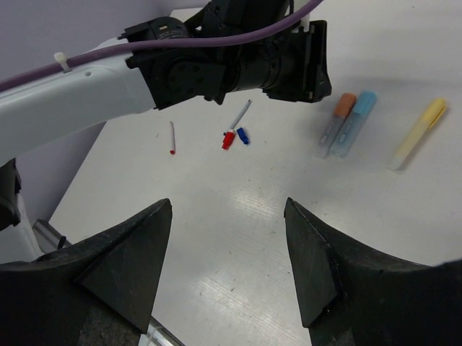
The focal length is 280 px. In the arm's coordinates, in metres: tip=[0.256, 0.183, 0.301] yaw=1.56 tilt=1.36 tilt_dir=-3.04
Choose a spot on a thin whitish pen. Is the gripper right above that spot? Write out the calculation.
Thin whitish pen: at (241, 115)
Going straight down, the gripper lands at: (335, 270)
Error right in the picture ≈ -0.136 m
Error up in the picture ≈ 0.299 m
Picture right, in the arm's axes = (cos(yaw), sin(yaw)) = (cos(1.56), sin(1.56)) = (0.011, 1.000)
Picture up, in the arm's axes = (-sin(yaw), cos(yaw)) = (-1.000, 0.011)
Move = error right · picture right + error up · picture up = -0.136 · (0.011, 1.000) + 0.299 · (-1.000, 0.011) = (-0.300, -0.133) m
Goal = tip + move = (0.256, 0.183) + (-0.300, -0.133) = (-0.044, 0.050) m
Distance to move = √((-0.300)² + (-0.133)²) = 0.328 m
Lined up (within 0.02 m)? 0.328 ≥ 0.02, so no
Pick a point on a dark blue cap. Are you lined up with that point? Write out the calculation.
Dark blue cap: at (243, 136)
Going straight down, the gripper lands at: (335, 270)
Error right in the picture ≈ -0.128 m
Error up in the picture ≈ 0.242 m
Picture right, in the arm's axes = (cos(yaw), sin(yaw)) = (cos(1.56), sin(1.56)) = (0.011, 1.000)
Picture up, in the arm's axes = (-sin(yaw), cos(yaw)) = (-1.000, 0.011)
Move = error right · picture right + error up · picture up = -0.128 · (0.011, 1.000) + 0.242 · (-1.000, 0.011) = (-0.243, -0.125) m
Goal = tip + move = (0.256, 0.183) + (-0.243, -0.125) = (0.013, 0.058) m
Distance to move = √((-0.243)² + (-0.125)²) = 0.273 m
Lined up (within 0.02 m)? 0.273 ≥ 0.02, so no
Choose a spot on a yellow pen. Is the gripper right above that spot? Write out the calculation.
Yellow pen: at (418, 133)
Going straight down, the gripper lands at: (335, 270)
Error right in the picture ≈ 0.138 m
Error up in the picture ≈ 0.171 m
Picture right, in the arm's axes = (cos(yaw), sin(yaw)) = (cos(1.56), sin(1.56)) = (0.011, 1.000)
Picture up, in the arm's axes = (-sin(yaw), cos(yaw)) = (-1.000, 0.011)
Move = error right · picture right + error up · picture up = 0.138 · (0.011, 1.000) + 0.171 · (-1.000, 0.011) = (-0.169, 0.140) m
Goal = tip + move = (0.256, 0.183) + (-0.169, 0.140) = (0.087, 0.323) m
Distance to move = √((-0.169)² + 0.140²) = 0.219 m
Lined up (within 0.02 m)? 0.219 ≥ 0.02, so no
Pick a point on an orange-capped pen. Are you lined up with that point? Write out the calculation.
Orange-capped pen: at (339, 122)
Going straight down, the gripper lands at: (335, 270)
Error right in the picture ≈ 0.041 m
Error up in the picture ≈ 0.223 m
Picture right, in the arm's axes = (cos(yaw), sin(yaw)) = (cos(1.56), sin(1.56)) = (0.011, 1.000)
Picture up, in the arm's axes = (-sin(yaw), cos(yaw)) = (-1.000, 0.011)
Move = error right · picture right + error up · picture up = 0.041 · (0.011, 1.000) + 0.223 · (-1.000, 0.011) = (-0.223, 0.043) m
Goal = tip + move = (0.256, 0.183) + (-0.223, 0.043) = (0.033, 0.226) m
Distance to move = √((-0.223)² + 0.043²) = 0.227 m
Lined up (within 0.02 m)? 0.227 ≥ 0.02, so no
